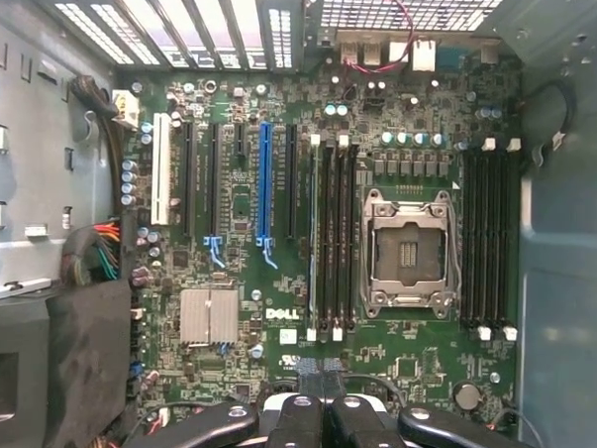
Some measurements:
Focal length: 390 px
the point at x=72, y=306 distance from viewpoint - 216 mm
camera-to-point at x=342, y=316 distance - 313 mm
point-to-point distance the point at x=471, y=199–the point at x=143, y=71 - 287 mm
camera-to-point at x=471, y=199 distance - 317 mm
camera range to the point at x=358, y=373 - 316 mm
the point at x=152, y=428 distance from the point at x=358, y=373 - 171 mm
distance the point at x=189, y=387 to the point at x=72, y=306 - 136 mm
